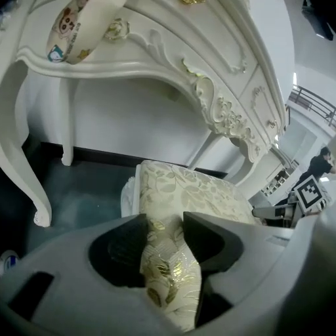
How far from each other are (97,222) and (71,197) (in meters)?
0.195

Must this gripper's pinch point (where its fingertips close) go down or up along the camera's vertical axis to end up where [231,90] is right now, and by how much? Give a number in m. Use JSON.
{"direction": "up", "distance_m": 0.208}

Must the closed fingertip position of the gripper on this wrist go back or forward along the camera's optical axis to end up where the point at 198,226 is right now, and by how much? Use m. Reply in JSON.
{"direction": "back", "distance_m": 0.034}

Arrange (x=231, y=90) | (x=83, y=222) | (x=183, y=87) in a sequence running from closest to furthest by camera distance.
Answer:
(x=183, y=87) < (x=231, y=90) < (x=83, y=222)

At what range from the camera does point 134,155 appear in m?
0.681

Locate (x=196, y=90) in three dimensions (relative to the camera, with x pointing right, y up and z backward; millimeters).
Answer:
(47, 122, -130)

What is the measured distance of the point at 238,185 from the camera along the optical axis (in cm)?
55.3

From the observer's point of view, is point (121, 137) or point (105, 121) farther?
point (121, 137)

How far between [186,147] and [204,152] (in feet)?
0.489

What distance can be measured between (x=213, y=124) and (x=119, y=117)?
486 millimetres

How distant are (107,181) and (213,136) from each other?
80.1cm

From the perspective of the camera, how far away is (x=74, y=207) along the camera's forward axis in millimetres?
343

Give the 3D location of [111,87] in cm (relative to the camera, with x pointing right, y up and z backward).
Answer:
(-26.1, 38.1, -34.6)

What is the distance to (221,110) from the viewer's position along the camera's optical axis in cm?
17.4

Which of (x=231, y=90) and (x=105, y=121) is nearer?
(x=231, y=90)

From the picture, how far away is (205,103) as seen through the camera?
153 millimetres

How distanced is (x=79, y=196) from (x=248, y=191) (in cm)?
141.9

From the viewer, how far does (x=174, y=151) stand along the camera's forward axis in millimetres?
785

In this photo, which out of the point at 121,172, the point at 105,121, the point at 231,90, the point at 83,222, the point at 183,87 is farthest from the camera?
the point at 121,172

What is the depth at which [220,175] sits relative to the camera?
1.335 meters

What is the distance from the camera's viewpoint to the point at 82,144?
0.481 metres

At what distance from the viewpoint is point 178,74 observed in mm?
106

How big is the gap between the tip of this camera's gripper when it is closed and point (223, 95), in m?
0.223

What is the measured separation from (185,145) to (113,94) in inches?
23.84

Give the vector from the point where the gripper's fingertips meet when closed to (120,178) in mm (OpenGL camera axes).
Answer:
(-317, -17, -507)

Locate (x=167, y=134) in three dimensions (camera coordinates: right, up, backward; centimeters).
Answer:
(-0.1, 23.0, -65.4)

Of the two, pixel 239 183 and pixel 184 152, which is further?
pixel 184 152
